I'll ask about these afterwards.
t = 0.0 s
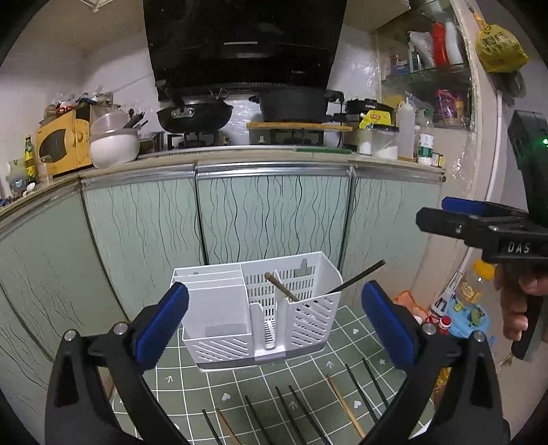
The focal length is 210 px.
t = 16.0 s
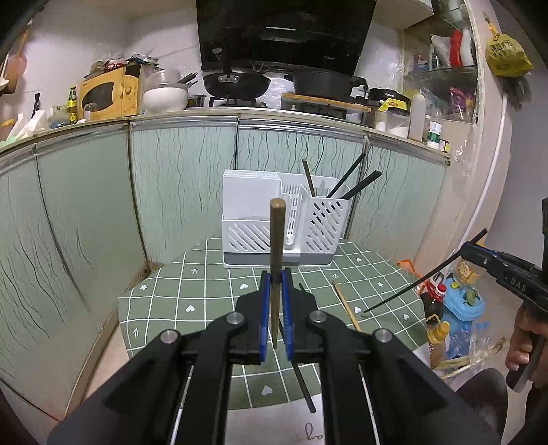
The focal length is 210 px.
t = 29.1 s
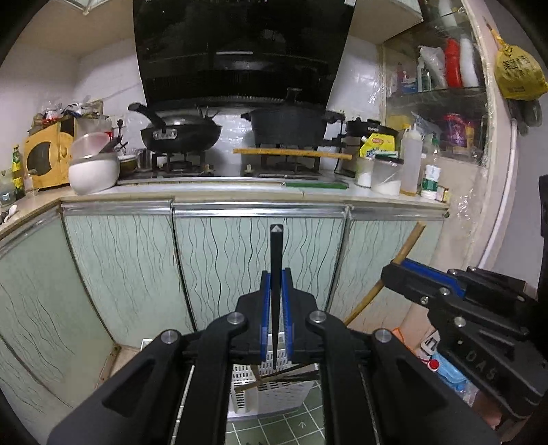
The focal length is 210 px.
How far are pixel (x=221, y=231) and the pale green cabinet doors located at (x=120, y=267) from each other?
36.8 centimetres.
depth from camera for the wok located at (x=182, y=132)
58.2 centimetres.
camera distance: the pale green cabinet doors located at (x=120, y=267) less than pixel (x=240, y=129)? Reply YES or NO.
YES.
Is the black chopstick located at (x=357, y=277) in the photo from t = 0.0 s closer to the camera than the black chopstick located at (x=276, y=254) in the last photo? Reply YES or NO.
NO.
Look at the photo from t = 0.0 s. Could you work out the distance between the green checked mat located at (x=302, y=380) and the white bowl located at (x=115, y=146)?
76.2 centimetres.
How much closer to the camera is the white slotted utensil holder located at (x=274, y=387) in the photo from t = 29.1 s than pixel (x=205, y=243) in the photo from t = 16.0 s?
27.9 centimetres.
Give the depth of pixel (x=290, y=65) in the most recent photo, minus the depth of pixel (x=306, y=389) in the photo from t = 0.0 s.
42.5 centimetres.
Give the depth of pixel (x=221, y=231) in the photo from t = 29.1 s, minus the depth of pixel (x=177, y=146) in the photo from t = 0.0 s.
-28.0 centimetres.
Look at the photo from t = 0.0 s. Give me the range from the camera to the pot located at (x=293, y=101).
68.9 centimetres.
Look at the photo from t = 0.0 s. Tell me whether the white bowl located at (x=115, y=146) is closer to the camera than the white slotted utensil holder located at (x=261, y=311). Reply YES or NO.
NO.
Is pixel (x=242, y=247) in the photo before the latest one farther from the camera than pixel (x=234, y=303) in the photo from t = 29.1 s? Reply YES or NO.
NO.
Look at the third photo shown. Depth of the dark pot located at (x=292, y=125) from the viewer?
64.8 centimetres.
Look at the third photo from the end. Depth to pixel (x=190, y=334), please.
27.3 centimetres.
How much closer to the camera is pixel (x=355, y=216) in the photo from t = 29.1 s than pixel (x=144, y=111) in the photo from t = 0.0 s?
36.9 centimetres.
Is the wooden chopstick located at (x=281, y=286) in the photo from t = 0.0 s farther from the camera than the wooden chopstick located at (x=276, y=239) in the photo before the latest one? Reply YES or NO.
YES.
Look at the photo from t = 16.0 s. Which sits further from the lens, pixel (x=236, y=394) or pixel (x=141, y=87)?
Pixel (x=141, y=87).
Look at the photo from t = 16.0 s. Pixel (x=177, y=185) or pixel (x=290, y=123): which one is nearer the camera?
Pixel (x=290, y=123).
